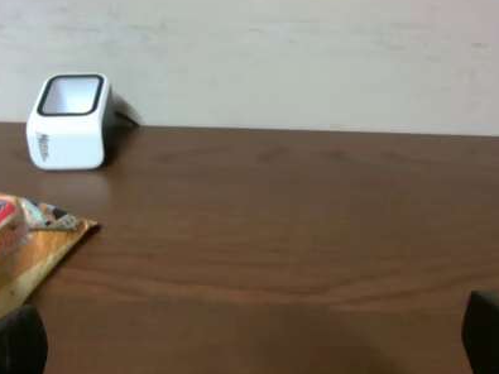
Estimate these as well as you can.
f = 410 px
Question: Need to know: does aligning with the snack bag near (x=9, y=238) require a leftward move of the jaws?
Answer: yes

